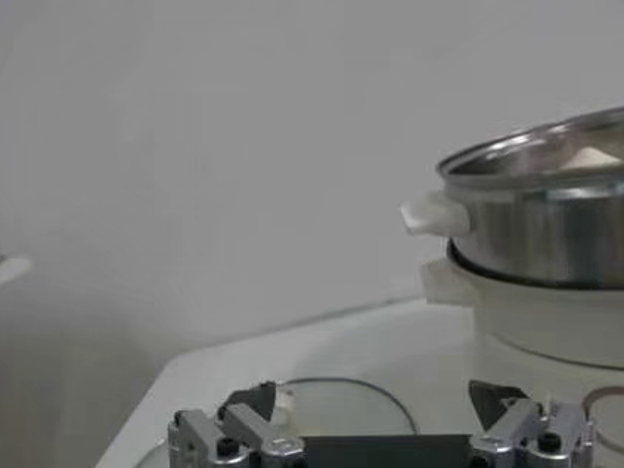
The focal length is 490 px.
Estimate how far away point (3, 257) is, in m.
0.610
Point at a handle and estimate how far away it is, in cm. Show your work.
Position in the image: (434, 214)
Opposite edges: (404, 222), (465, 209)
Size in the image = sqrt((465 - 404)^2 + (222 - 209)^2) = 62 px
Real size: about 4.7 cm
Distance = focal length * real size / size in the image = 490 * 4.7 / 62 = 37.1 cm
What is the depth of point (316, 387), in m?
0.548
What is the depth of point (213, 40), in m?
0.624
